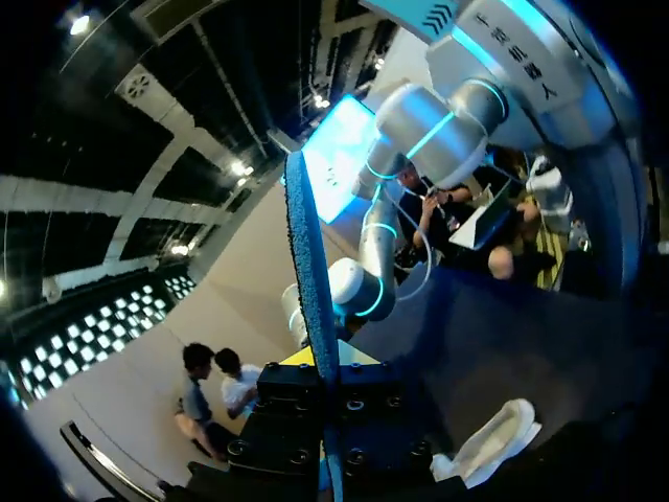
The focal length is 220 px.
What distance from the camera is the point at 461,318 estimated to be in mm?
566

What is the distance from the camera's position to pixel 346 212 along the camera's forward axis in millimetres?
2160

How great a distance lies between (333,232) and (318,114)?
568.4 cm

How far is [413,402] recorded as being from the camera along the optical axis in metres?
0.469

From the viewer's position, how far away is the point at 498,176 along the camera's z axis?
1.639m

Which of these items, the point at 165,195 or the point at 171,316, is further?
the point at 165,195

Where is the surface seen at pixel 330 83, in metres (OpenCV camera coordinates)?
(-0.055, -5.269, 5.243)

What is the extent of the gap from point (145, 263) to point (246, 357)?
219.02 inches

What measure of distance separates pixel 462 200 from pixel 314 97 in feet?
20.436

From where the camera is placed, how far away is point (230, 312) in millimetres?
2456

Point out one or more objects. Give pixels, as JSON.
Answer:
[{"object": "shoe", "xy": [491, 442]}]

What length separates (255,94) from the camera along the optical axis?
13.347ft

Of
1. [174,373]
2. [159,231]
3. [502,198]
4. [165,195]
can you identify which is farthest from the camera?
[159,231]

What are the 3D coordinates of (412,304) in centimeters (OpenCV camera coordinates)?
(32.3, 19.8, 84.2)

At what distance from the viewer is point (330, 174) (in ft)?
5.875

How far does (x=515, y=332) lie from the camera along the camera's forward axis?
14.38 inches

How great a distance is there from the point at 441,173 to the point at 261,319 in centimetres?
261.9

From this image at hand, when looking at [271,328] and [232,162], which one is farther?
[232,162]
